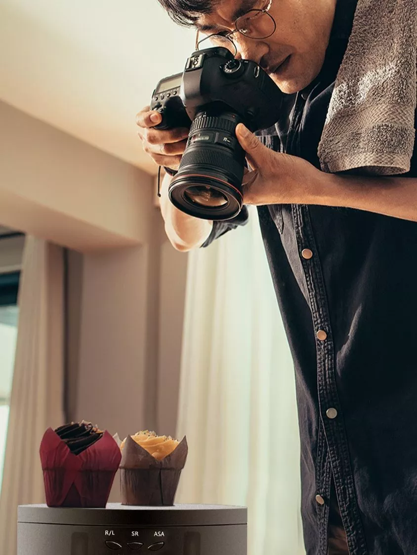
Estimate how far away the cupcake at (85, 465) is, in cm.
88.7
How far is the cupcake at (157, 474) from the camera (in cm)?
94.7
